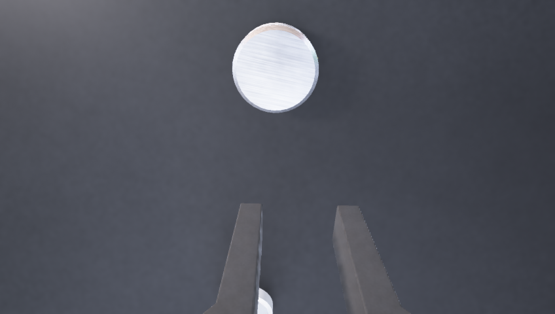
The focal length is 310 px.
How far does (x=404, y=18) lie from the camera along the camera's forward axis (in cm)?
30.8

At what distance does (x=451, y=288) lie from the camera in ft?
1.590

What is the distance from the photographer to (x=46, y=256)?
46.4cm

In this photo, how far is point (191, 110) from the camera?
35.5 cm

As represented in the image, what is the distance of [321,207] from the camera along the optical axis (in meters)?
0.415

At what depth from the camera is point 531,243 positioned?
0.440 metres

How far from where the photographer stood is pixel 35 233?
443 millimetres

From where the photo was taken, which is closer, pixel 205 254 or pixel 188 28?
pixel 188 28

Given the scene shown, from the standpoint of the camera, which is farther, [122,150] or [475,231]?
[475,231]

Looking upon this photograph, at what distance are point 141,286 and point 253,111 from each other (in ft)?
1.143

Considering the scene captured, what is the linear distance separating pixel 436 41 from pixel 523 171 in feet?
0.694

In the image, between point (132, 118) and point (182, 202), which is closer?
point (132, 118)

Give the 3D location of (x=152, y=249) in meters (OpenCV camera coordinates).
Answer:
(-0.184, 0.137, 0.454)

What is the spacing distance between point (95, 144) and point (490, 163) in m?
0.487

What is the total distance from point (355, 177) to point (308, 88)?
0.146m

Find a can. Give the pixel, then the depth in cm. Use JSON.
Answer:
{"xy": [275, 68], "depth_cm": 29.7}

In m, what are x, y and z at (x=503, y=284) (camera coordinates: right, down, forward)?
(0.351, 0.198, 0.478)

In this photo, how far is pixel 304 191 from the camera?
0.404 metres
